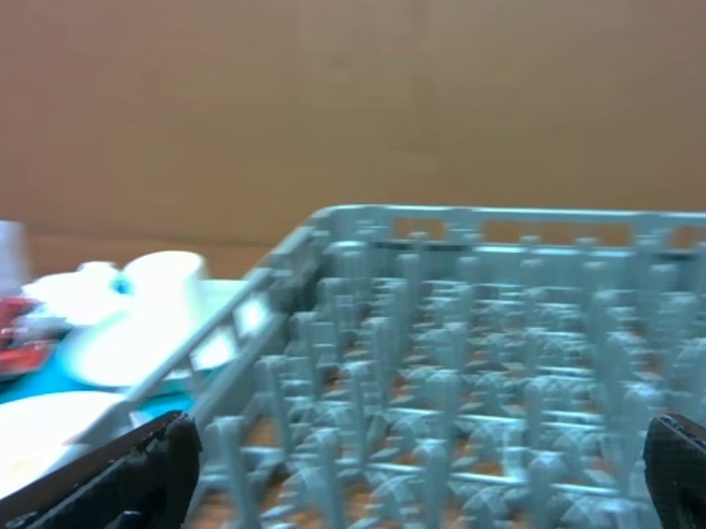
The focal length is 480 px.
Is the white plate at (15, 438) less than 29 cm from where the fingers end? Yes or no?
No.

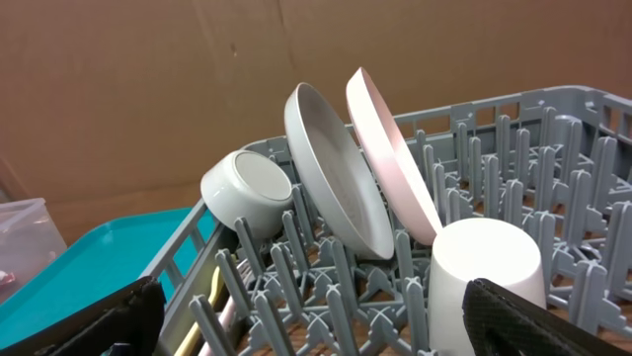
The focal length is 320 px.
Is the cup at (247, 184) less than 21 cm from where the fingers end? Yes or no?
No.

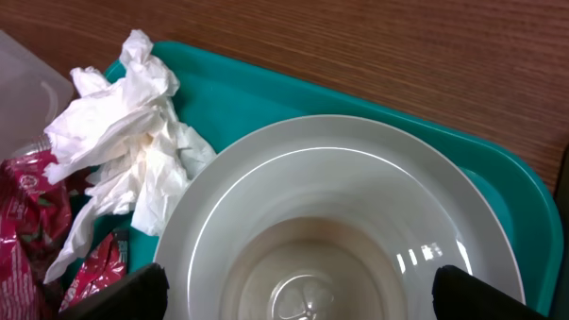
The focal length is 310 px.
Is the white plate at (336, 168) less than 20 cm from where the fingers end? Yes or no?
Yes.

